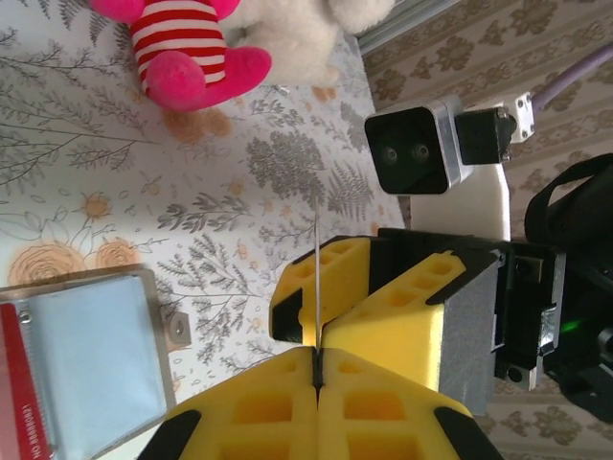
distance camera pixel x=440, y=168
I need it in centimeters. A rough figure will do. Return JSON. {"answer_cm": 16}
Please verify whether the lens is less than 20 cm from pixel x=177, y=260. Return JSON. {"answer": false}
distance camera pixel x=464, y=137
I need it in centimeters. A rough figure will do. Return JSON. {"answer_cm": 16}
How far is pixel x=106, y=205 from me, looking through this camera (centimeters)? A rough figure will do. Return JSON. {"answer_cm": 26}
